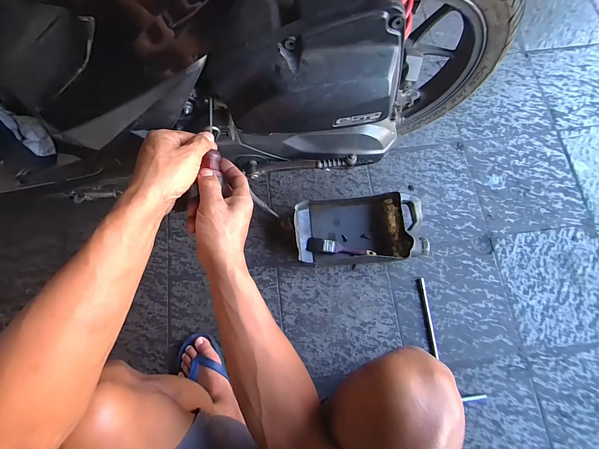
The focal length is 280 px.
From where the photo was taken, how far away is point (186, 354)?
68.2cm

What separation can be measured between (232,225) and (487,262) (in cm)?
73.1

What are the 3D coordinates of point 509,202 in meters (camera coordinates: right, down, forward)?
(0.602, -0.062, 0.810)

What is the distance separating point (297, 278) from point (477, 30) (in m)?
0.636

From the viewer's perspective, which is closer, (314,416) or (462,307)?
(314,416)

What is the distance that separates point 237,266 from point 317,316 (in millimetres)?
453

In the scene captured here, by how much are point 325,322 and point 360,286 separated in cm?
13.0

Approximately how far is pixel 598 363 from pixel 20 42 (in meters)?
1.223

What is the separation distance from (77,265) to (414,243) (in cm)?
64.3

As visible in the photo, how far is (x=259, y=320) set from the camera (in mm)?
340

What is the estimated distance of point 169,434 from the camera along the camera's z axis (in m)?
0.348

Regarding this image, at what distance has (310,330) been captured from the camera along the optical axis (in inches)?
28.50

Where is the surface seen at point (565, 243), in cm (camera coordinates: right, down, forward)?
(73.1, 5.3, 77.5)

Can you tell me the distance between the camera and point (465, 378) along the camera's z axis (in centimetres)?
69.0

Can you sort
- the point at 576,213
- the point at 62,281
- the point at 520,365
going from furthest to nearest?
the point at 576,213, the point at 520,365, the point at 62,281

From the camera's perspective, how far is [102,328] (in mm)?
278

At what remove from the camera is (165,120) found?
0.364 metres

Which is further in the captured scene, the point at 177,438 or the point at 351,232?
the point at 351,232

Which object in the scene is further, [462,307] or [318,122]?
[462,307]

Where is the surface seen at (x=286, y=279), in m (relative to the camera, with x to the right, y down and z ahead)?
(-0.036, 0.147, 0.756)

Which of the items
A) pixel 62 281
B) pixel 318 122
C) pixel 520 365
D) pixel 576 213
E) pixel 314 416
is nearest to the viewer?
pixel 62 281

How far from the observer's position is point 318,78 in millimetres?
349

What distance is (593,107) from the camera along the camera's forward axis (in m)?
0.873
